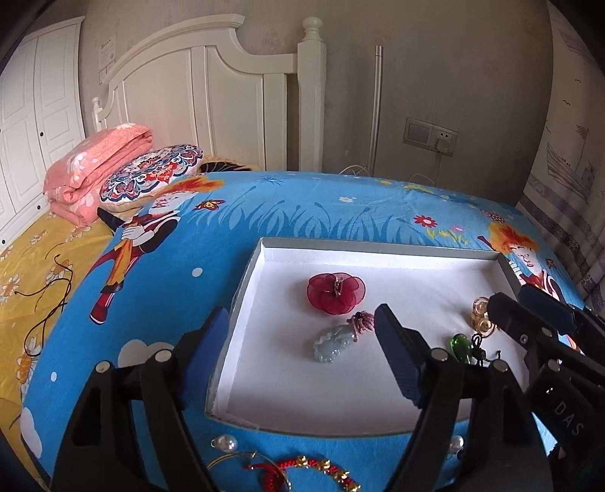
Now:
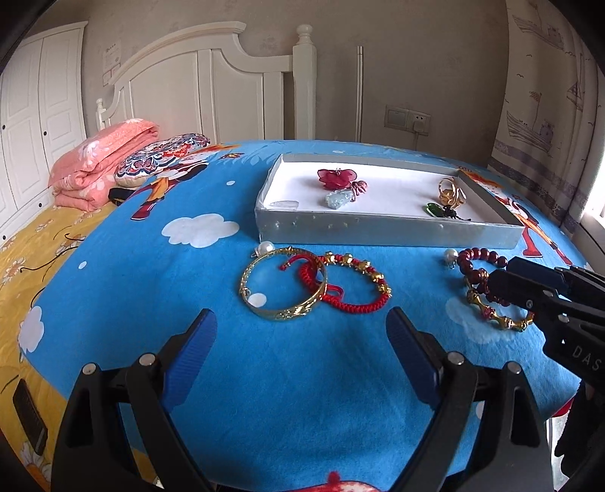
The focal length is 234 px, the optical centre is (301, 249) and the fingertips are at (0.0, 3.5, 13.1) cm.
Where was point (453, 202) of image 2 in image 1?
[486, 330]
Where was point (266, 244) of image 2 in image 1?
[227, 439]
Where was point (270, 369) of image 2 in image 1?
out of view
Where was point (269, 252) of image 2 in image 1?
[231, 451]
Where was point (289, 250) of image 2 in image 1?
[253, 456]
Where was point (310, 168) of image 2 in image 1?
[299, 265]
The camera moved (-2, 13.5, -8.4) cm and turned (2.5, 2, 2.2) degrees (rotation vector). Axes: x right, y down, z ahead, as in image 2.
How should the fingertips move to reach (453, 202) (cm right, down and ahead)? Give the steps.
Match in image 1: (486, 330)
Lens distortion: too large to triangulate
Depth ≈ 25.2 cm
Right of the camera ≈ 19.7 cm
Down from the camera ≈ -6.0 cm
From the fingertips = (right, down, depth) - fingertips = (19.7, -6.0, 25.2) - (0.0, 3.5, 13.1) = (19.7, -9.5, 12.1) cm
Between the fingers? no
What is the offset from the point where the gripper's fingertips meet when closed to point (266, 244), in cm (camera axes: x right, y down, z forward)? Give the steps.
Match in image 1: (227, 439)
Lens distortion: too large to triangulate
Depth ≈ 18.2 cm
Right of the camera = (x - centre x) * depth / focal length = (266 - 301) * 18.2 / 234 = -2.7 cm
Down from the camera = (y - centre y) * depth / focal length = (244 - 249) * 18.2 / 234 = -0.4 cm
From the fingertips = (right, down, depth) - fingertips = (-2.7, -0.4, 18.2) - (0.0, 3.5, 13.1) = (-2.7, -3.9, 5.1) cm
Between the fingers? no
